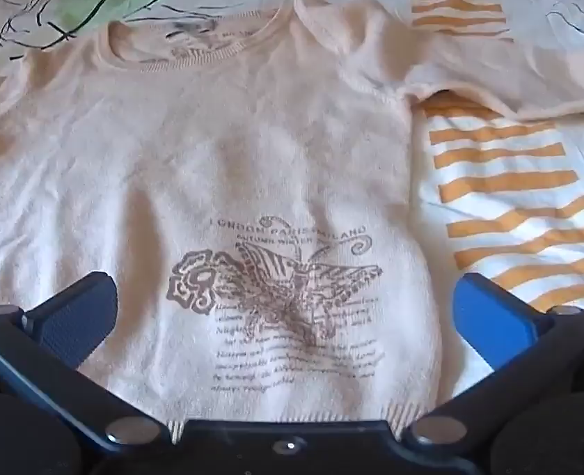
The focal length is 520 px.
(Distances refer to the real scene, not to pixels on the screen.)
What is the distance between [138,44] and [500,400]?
0.51m

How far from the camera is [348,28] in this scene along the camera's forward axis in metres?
0.43

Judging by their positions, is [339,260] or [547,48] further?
[547,48]

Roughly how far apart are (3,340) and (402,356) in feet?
0.57

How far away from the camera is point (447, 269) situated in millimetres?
274

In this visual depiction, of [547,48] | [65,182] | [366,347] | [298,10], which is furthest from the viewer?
[298,10]

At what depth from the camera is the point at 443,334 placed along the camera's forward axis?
0.759 feet

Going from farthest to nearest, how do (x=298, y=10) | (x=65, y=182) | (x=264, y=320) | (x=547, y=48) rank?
(x=298, y=10), (x=547, y=48), (x=65, y=182), (x=264, y=320)

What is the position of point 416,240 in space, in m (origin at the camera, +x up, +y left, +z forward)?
(-0.003, -0.068, 0.281)

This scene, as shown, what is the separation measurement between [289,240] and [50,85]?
319 millimetres

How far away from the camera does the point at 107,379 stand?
0.856 feet

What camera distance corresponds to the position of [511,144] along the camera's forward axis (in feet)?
1.13

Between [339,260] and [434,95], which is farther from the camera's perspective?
[434,95]

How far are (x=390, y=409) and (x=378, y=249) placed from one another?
10.5cm

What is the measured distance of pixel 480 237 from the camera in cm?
29.2

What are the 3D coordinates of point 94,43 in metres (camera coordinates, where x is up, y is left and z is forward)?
(0.200, 0.211, 0.496)

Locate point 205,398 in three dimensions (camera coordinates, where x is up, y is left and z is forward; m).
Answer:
(-0.078, 0.041, 0.241)

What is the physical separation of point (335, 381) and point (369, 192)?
0.14 meters

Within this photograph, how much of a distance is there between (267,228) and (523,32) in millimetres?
323

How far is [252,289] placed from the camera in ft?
0.94

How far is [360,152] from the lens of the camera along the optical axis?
1.160 feet

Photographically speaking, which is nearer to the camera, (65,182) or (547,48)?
(65,182)

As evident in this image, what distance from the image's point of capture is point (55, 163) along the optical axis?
38.4 cm
